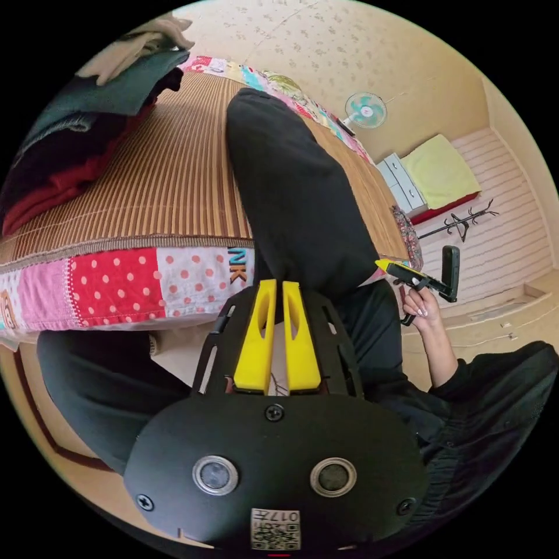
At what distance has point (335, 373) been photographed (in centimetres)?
6.4

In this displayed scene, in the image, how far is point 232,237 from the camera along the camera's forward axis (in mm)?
218

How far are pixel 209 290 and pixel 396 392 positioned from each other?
0.45m

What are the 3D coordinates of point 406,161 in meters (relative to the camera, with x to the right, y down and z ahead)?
(1.736, -1.729, 1.502)

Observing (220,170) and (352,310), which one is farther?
(352,310)

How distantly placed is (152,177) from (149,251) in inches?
4.87

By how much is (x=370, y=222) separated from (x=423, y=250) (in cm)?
229.8

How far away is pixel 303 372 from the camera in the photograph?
0.07 meters

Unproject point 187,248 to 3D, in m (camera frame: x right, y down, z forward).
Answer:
(-0.117, -0.046, 0.181)

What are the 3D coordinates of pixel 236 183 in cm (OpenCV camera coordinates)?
(-7.8, -17.5, 24.7)

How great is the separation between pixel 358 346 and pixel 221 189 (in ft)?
1.71

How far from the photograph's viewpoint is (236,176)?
23.3 cm

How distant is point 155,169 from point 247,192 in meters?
0.16

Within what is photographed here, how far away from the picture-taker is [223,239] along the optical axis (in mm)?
208

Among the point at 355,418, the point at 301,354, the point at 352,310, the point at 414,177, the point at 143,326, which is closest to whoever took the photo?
the point at 355,418

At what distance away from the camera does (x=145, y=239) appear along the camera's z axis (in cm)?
14.9

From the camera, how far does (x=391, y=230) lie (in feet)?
2.45

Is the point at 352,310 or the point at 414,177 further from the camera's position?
the point at 414,177

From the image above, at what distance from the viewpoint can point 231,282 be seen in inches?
8.77

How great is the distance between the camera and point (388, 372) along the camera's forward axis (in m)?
0.37

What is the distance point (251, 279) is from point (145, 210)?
0.18 m

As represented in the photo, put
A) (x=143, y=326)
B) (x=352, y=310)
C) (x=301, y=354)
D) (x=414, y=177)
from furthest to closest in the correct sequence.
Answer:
(x=414, y=177), (x=352, y=310), (x=143, y=326), (x=301, y=354)

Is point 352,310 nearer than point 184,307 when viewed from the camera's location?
No
